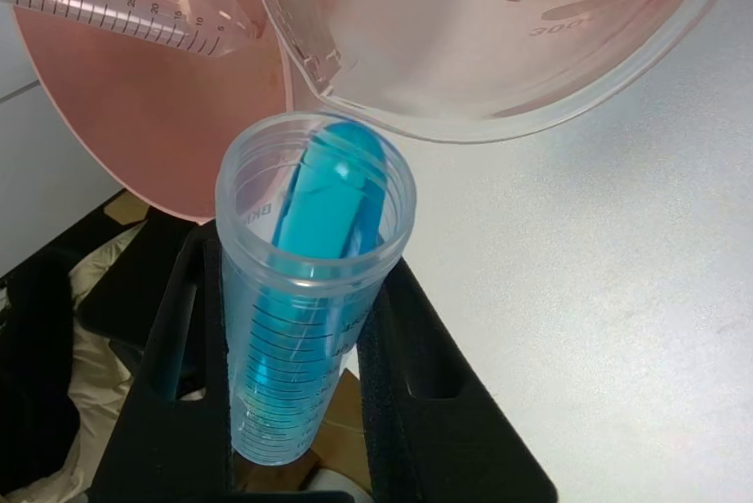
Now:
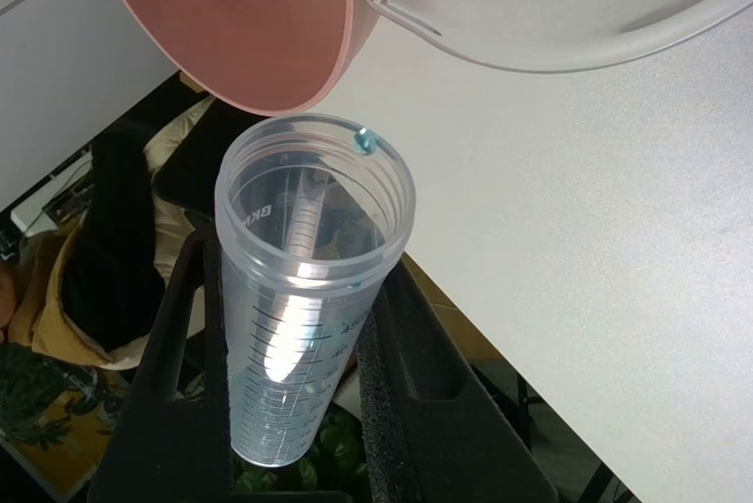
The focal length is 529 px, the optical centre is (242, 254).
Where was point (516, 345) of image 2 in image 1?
hidden
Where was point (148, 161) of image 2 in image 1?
[72, 286]
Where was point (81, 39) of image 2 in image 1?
[11, 165]
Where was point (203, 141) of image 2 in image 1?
[130, 267]
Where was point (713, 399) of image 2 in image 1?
[651, 487]
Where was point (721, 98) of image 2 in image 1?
[604, 196]
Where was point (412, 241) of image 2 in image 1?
hidden
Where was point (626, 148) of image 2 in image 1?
[535, 244]
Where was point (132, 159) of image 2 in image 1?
[55, 289]
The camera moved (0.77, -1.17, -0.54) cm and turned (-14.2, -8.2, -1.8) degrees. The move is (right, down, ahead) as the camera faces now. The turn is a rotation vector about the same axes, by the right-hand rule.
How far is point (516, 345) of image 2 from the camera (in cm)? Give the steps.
Match in image 1: hidden, so can't triangulate
Depth by eye ≈ 35.8 cm
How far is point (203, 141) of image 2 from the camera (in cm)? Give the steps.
Match in image 1: (130, 267)
Lens distortion: small
Without the rotation = (130, 267) rotated by (14.2, 8.2, 1.8) degrees = (208, 132)
Disparity in y = 132 - 141 = -9 px, too small to triangulate
Depth by eye ≈ 87.1 cm
